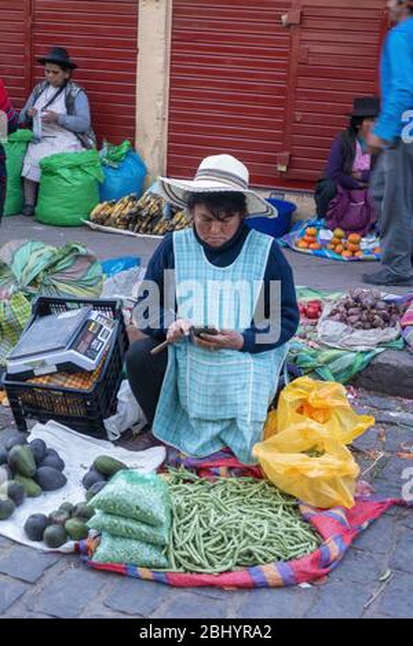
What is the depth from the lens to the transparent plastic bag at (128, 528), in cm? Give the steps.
Edges: (89, 519), (169, 537)
True size across the view ≈ 28.4 cm
Apparent size = √((169 − 89)² + (537 − 519)²) = 82 px
Focal length ≈ 920 px
Distance = focal length × true size / apparent size = 920 × 28.4 / 82 = 318.6 cm
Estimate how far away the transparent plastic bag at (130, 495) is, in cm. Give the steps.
Edges: (91, 499), (170, 521)
True size across the view ≈ 28.4 cm
Apparent size = √((170 − 91)² + (521 − 499)²) = 82 px
Distance = focal length × true size / apparent size = 920 × 28.4 / 82 = 318.6 cm
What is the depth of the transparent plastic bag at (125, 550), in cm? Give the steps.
Edges: (96, 546), (168, 565)
True size across the view ≈ 25.7 cm
Apparent size = √((168 − 96)² + (565 − 546)²) = 74 px
Distance = focal length × true size / apparent size = 920 × 25.7 / 74 = 319.5 cm
